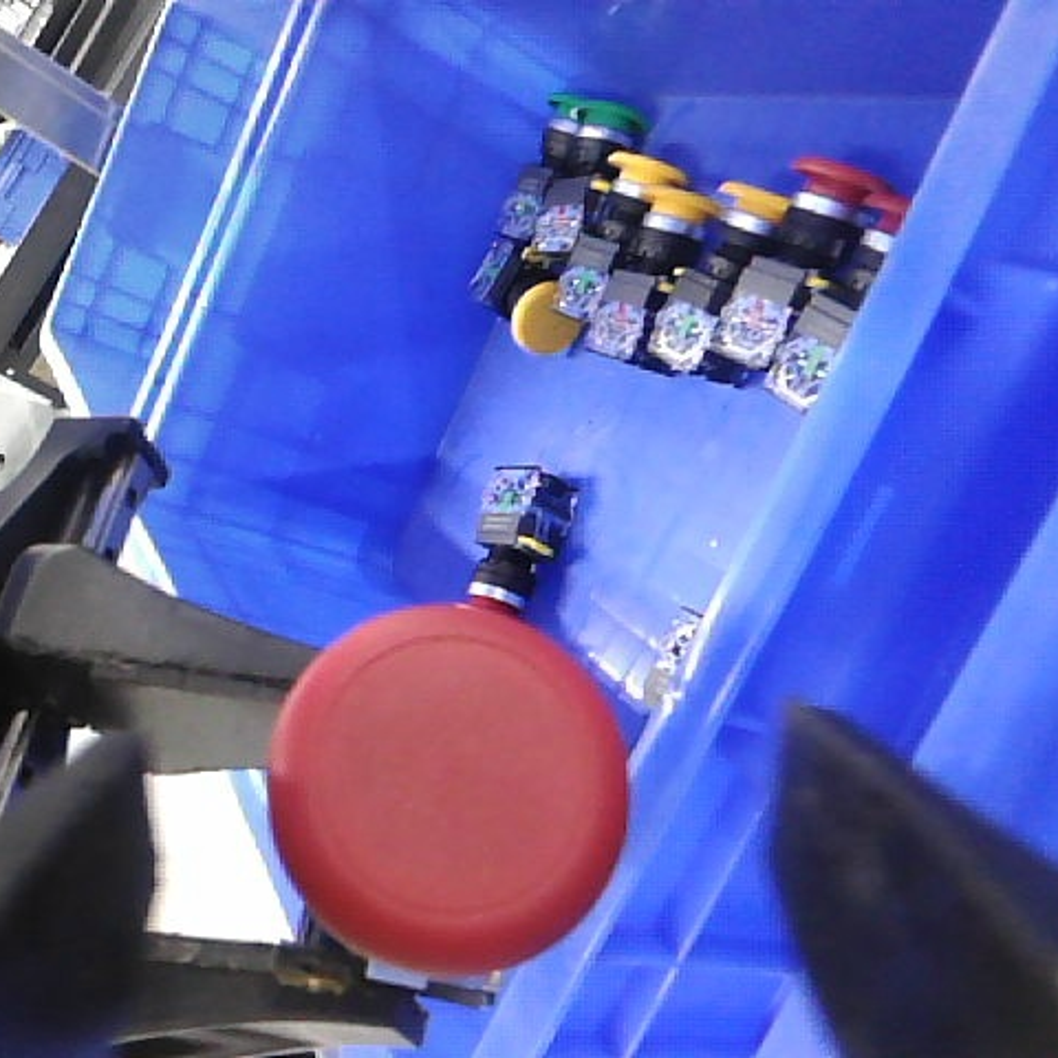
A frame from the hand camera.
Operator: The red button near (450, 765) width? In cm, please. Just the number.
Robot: 3.7
